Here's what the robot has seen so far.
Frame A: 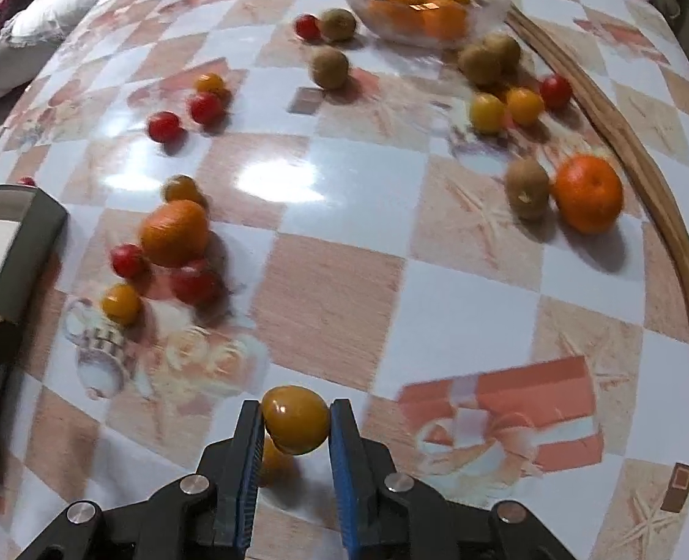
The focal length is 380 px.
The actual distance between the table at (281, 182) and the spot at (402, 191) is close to 6.5 cm.
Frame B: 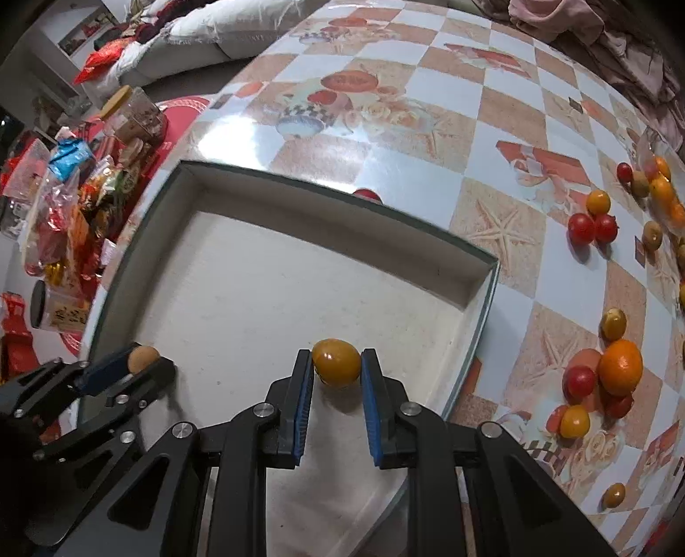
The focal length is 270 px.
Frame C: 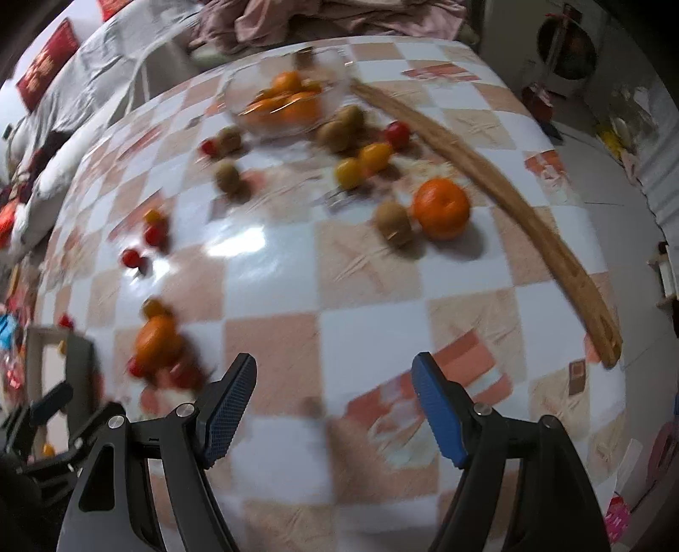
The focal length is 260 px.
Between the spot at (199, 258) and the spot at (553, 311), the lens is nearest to the spot at (553, 311).
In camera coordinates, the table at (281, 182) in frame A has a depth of 19.9 cm.
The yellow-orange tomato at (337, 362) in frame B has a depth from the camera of 10.9 cm.
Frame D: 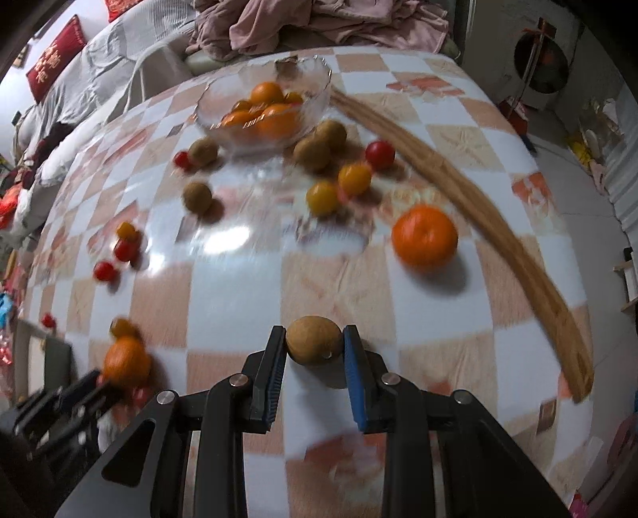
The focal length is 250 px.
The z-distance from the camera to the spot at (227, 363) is 13.6 cm.
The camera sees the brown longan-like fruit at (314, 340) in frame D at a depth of 10.4 cm.
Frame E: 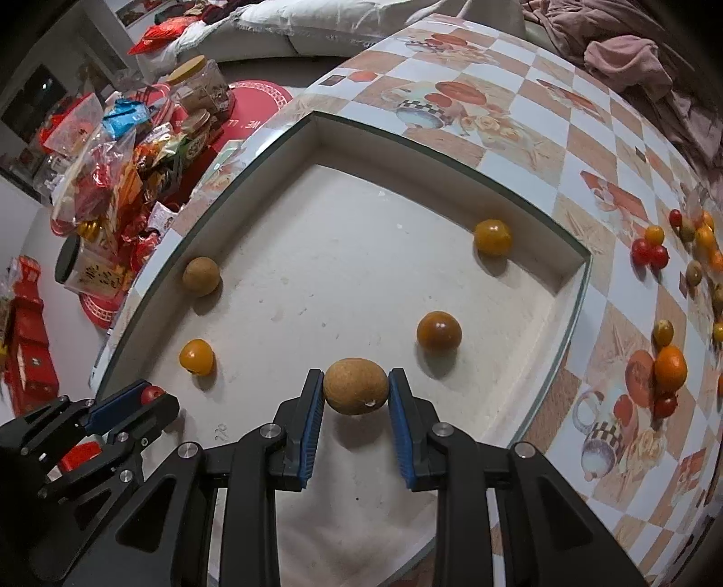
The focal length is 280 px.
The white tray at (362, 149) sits 17.3 cm from the camera.
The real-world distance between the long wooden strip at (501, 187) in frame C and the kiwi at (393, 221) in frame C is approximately 9.8 cm.
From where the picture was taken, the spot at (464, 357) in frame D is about 11.8 cm away.
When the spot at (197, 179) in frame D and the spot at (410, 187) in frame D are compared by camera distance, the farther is the spot at (197, 179) in frame D.
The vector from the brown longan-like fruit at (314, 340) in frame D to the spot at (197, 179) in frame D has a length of 17.8 cm.
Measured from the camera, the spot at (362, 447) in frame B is 12.1 cm away.
